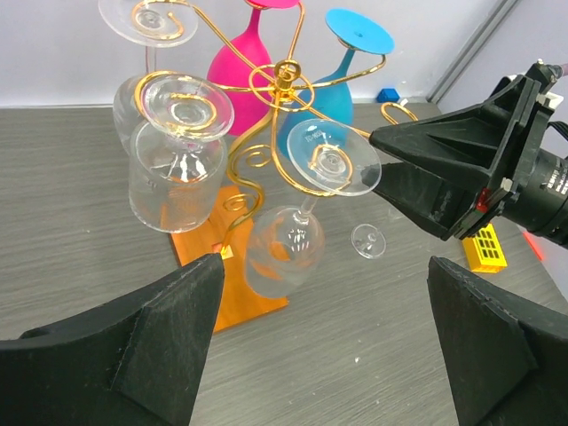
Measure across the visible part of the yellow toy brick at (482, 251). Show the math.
Physical size ≈ 7.5 cm
Endpoints: (466, 258), (500, 245)
Size in the image = √((500 − 466)² + (258 − 245)²) = 36 px
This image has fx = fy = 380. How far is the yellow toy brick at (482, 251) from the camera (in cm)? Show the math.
Distance from the camera = focal length × physical size / size in the image = 380 × 7.5 / 36 = 79.2 cm
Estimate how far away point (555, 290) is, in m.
0.80
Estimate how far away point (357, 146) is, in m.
0.27
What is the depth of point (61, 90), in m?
0.59
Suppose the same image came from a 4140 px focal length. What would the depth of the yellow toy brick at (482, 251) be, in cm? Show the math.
Distance from the camera = focal length × physical size / size in the image = 4140 × 7.5 / 36 = 862.5 cm
